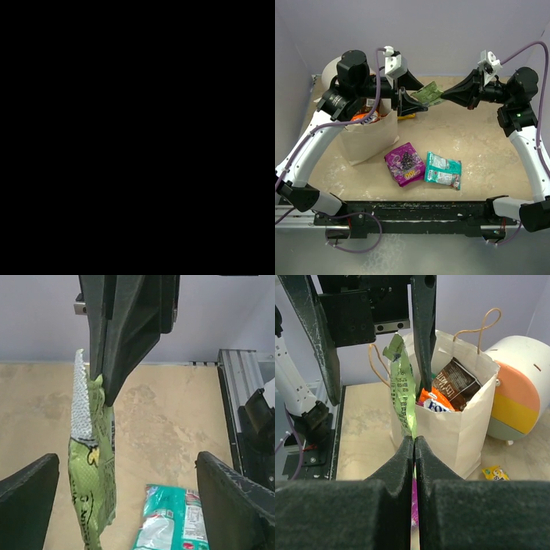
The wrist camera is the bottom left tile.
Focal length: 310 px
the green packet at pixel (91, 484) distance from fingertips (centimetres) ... 3.1
